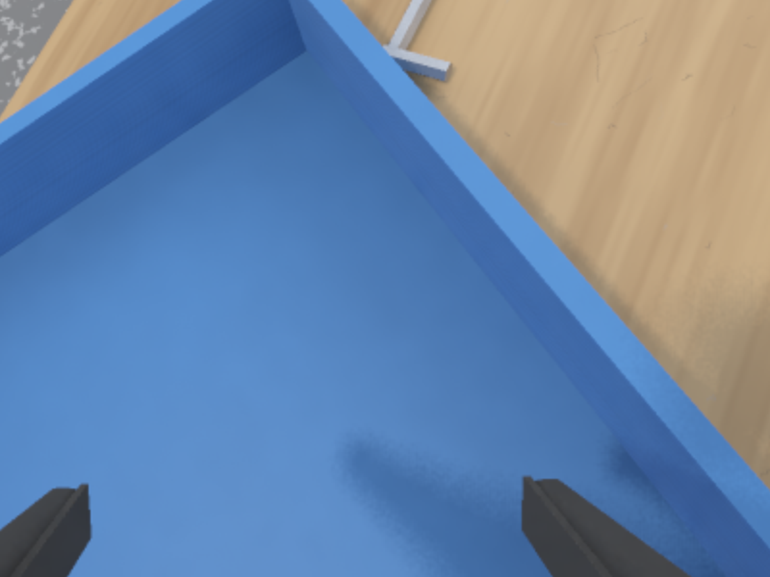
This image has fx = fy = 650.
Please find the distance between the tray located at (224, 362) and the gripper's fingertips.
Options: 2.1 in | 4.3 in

4.3 in

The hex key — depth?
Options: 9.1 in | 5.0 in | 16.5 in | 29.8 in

9.1 in

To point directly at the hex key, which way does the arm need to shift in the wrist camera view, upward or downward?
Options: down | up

up

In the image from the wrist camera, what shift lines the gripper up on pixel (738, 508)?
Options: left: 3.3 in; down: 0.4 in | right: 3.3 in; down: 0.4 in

right: 3.3 in; down: 0.4 in

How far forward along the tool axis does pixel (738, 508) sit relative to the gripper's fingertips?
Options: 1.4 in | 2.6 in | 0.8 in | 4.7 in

0.8 in

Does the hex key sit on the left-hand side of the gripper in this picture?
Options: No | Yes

No

